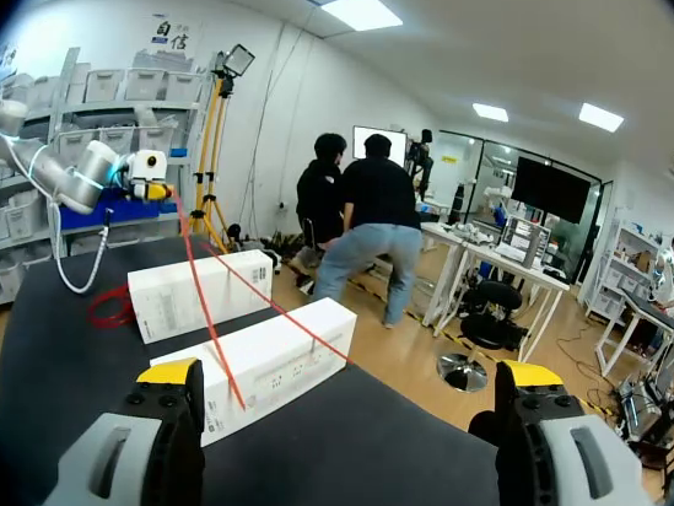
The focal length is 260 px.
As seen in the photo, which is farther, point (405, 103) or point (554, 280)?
point (405, 103)

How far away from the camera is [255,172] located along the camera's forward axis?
2583mm

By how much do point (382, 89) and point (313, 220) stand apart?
3.03 meters

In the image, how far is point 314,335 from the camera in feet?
1.01

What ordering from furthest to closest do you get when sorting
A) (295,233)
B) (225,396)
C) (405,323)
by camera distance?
(295,233)
(405,323)
(225,396)

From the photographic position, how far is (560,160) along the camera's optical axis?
3699 millimetres

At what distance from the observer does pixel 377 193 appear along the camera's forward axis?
4.778 feet

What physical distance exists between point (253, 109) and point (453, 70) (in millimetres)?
2509

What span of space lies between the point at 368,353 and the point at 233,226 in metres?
1.50

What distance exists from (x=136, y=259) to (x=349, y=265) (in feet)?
3.94

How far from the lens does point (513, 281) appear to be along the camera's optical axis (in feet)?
8.94

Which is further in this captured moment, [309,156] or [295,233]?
[295,233]

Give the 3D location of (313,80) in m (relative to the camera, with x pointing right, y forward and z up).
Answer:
(-0.307, 2.613, 2.073)

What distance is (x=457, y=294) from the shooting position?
2191 mm

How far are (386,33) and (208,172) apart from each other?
234.6cm

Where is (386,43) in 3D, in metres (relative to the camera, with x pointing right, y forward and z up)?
(0.540, 2.278, 2.476)

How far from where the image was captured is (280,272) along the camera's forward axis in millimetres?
2375

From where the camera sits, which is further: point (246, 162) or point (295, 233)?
point (295, 233)

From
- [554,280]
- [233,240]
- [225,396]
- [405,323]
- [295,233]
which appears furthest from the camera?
[295,233]

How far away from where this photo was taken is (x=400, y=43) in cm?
219.2

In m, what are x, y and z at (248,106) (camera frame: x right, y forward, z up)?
(-0.909, 2.204, 1.472)

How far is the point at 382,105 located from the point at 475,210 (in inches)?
109.08

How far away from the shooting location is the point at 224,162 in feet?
7.42
